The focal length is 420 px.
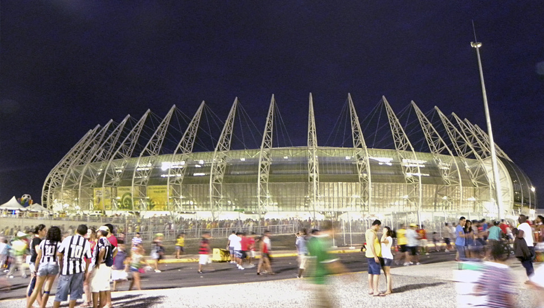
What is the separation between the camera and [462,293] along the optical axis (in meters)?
4.31

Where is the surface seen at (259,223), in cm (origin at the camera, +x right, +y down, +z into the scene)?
(-124, 705, 4234)

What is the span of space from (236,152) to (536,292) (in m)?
69.7

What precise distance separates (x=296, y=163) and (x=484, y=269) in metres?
64.8

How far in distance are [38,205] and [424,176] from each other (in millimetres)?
62618

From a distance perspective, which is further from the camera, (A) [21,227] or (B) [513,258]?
(A) [21,227]

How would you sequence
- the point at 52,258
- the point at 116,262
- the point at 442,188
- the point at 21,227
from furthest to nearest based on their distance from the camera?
1. the point at 442,188
2. the point at 21,227
3. the point at 116,262
4. the point at 52,258

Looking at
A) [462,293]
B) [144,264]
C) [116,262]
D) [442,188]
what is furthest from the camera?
[442,188]

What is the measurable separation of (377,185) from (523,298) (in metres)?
58.8

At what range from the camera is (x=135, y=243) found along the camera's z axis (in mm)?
12711

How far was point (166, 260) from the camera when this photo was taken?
2252 centimetres

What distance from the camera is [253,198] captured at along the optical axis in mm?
68250

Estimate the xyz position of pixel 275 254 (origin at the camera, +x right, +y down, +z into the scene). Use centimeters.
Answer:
(19, 617, 2559)

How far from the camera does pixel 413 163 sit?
69.2 metres

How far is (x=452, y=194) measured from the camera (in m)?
70.9

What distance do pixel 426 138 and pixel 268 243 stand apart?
57.5 m

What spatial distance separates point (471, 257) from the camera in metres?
4.73

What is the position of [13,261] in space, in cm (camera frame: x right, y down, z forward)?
(-995, 416, 1608)

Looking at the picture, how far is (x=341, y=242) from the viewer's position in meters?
31.7

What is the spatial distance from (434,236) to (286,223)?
64.5ft

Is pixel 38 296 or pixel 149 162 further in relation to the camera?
pixel 149 162

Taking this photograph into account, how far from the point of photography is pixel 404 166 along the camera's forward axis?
6788 cm

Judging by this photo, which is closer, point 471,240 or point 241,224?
point 471,240
